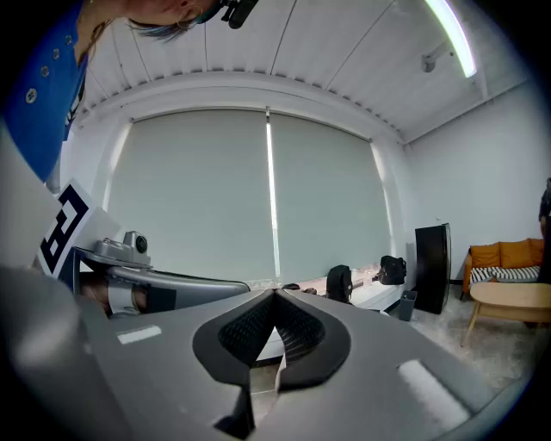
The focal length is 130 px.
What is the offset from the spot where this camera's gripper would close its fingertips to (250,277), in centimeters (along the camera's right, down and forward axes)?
(-20.1, 39.7, 92.7)

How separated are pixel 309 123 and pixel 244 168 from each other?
1092mm

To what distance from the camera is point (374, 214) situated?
1505 millimetres

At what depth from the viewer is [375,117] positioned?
1.441 m

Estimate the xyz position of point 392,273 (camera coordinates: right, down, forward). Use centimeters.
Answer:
(144.6, 61.9, 125.1)

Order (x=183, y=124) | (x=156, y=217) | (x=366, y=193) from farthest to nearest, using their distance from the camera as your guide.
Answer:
(x=366, y=193), (x=183, y=124), (x=156, y=217)

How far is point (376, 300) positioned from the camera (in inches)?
43.34

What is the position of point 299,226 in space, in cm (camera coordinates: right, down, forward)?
(21.5, 2.2, 119.7)

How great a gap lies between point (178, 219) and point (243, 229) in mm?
554

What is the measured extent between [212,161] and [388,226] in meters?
2.389

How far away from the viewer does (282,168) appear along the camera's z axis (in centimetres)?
122.6

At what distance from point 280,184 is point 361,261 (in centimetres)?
127.0

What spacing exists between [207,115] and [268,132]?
69.8cm

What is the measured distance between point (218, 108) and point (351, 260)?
7.468ft

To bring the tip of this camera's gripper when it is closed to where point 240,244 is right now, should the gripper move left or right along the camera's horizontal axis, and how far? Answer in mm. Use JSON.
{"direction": "left", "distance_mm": 283}

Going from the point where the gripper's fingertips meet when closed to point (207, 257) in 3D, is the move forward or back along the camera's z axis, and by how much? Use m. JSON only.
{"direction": "forward", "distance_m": 0.857}

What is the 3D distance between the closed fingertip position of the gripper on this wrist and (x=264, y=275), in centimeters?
103.8

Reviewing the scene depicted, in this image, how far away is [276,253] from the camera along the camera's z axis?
1.118 metres

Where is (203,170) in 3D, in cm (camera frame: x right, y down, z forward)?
(-64.3, -47.7, 103.0)

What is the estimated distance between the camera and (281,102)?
1.214 meters

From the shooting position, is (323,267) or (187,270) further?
(323,267)

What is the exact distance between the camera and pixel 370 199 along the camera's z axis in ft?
4.985

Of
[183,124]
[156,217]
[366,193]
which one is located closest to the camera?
[156,217]

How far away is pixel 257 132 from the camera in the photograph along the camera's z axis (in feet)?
3.963

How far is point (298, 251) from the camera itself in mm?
1165

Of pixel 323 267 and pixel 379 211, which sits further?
pixel 379 211

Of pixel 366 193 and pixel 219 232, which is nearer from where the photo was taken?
pixel 219 232
